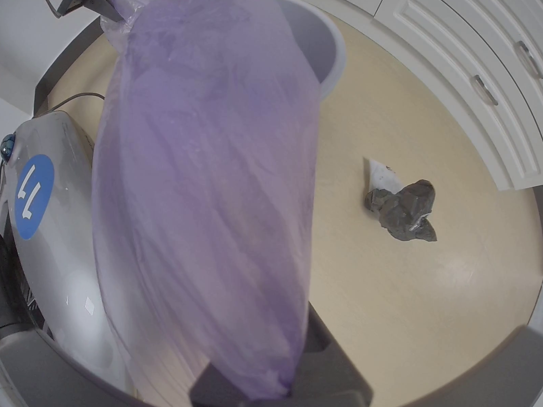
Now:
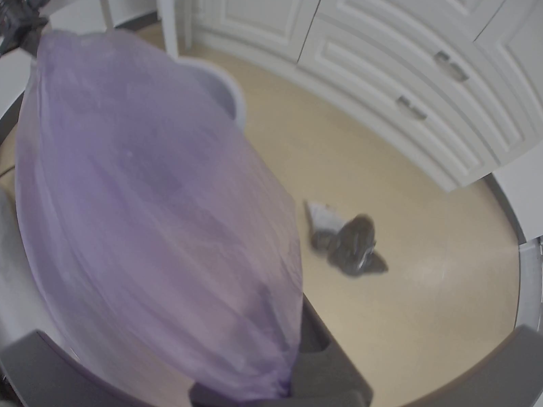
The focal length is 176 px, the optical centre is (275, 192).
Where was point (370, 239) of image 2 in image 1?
[429, 205]
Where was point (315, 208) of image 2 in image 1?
[375, 166]
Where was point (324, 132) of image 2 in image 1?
[393, 93]
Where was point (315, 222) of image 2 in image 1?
[372, 181]
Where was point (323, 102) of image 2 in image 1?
[395, 62]
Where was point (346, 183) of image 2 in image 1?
[407, 150]
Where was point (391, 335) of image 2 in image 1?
[410, 311]
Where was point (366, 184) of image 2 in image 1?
[426, 156]
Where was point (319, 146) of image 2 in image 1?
[387, 106]
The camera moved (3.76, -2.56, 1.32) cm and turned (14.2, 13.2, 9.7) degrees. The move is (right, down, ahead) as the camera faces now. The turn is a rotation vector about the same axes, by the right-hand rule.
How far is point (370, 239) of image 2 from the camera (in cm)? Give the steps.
Same point in image 1: (429, 205)
Lens distortion: too large to triangulate
Depth: about 22.4 cm
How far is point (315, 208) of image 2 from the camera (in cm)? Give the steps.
Same point in image 1: (375, 166)
Lens distortion: too large to triangulate
Depth: about 35.9 cm
